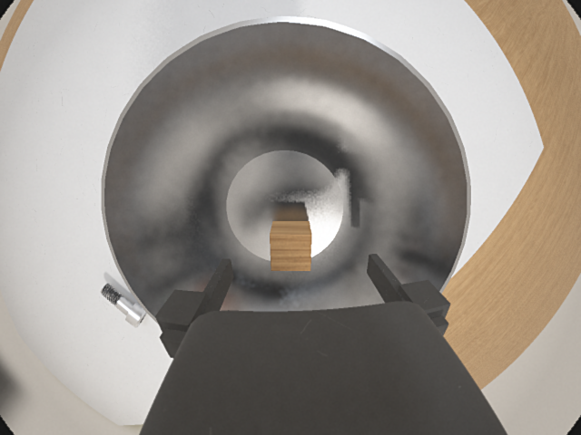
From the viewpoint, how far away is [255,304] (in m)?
0.151

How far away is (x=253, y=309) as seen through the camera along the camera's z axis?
150 millimetres

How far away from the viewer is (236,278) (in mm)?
153

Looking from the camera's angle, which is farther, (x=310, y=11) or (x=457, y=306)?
(x=457, y=306)

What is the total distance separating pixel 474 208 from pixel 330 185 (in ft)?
0.456

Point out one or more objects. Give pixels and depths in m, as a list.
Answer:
- bowl (284,158): 0.134 m
- cube (290,246): 0.126 m
- bolt (124,305): 0.163 m

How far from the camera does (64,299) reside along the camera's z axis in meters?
0.195

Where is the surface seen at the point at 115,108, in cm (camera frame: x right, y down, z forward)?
(-14.2, -8.9, 12.2)

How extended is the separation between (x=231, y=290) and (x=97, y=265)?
168 mm

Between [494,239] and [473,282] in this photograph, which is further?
[473,282]

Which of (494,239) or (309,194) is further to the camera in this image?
(494,239)

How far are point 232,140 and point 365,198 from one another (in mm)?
93

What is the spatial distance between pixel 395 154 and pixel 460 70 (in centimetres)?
11.5

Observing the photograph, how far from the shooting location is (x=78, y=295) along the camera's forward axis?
187mm

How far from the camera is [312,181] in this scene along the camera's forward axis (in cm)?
13.9

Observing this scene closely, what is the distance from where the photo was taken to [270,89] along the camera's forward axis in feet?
0.342

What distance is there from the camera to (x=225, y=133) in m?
0.122

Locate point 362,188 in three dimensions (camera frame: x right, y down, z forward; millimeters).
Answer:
(47, -19, 137)
